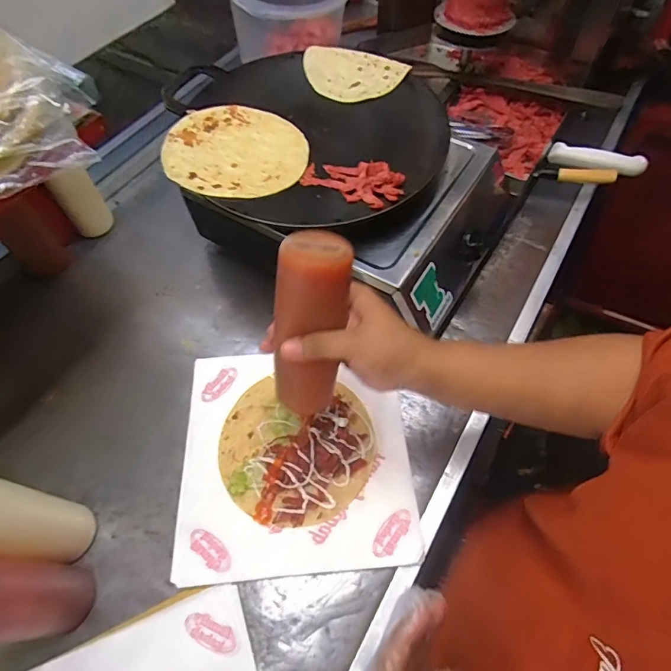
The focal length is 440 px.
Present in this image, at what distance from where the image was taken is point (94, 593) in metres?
0.450

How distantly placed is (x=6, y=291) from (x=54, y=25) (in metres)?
0.387

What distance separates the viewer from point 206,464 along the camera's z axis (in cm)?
50.2

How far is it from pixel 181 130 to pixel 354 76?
0.820 ft

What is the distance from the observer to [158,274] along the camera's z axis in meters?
0.768

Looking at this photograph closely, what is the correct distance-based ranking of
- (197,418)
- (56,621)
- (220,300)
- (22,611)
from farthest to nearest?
(220,300)
(197,418)
(56,621)
(22,611)

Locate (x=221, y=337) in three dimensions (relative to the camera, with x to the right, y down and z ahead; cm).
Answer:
(-15.4, 0.3, 59.6)

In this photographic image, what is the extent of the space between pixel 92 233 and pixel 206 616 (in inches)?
22.68

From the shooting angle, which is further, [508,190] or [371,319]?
[508,190]

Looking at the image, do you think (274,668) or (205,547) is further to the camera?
(205,547)

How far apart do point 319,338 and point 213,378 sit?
23.1cm

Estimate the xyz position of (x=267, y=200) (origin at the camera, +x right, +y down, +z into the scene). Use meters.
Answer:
(-0.079, -0.155, 0.505)

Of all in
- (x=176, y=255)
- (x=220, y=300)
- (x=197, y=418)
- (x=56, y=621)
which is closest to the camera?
(x=56, y=621)

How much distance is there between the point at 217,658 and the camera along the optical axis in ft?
1.339

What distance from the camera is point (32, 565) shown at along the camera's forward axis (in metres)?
0.383

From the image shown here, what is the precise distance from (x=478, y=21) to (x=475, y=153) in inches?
10.36

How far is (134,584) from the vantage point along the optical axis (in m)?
0.448

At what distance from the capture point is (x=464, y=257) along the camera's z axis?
56.3 cm

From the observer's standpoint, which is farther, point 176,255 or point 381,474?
point 176,255

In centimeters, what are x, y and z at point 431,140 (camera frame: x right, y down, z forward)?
(12.0, -24.3, 54.7)

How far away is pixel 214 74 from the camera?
61.9 cm

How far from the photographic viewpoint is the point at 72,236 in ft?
2.242

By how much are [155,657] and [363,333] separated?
36.1cm
